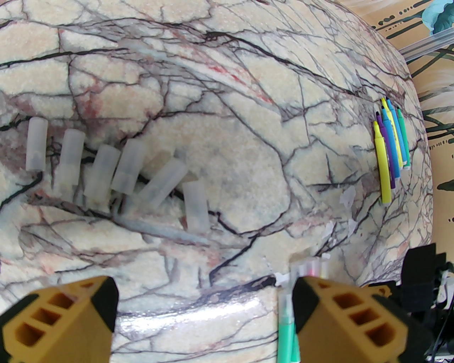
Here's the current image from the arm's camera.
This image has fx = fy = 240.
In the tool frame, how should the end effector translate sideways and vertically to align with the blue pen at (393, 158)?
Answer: Right by 12.0 inches; down by 0.8 inches.
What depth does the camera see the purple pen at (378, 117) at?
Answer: 10.7 inches.
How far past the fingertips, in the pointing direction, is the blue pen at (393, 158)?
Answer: 7.2 inches.
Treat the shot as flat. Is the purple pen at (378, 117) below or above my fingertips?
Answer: Above.
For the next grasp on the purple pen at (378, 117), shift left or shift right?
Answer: Right.
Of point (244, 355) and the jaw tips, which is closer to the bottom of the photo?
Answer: Point (244, 355).
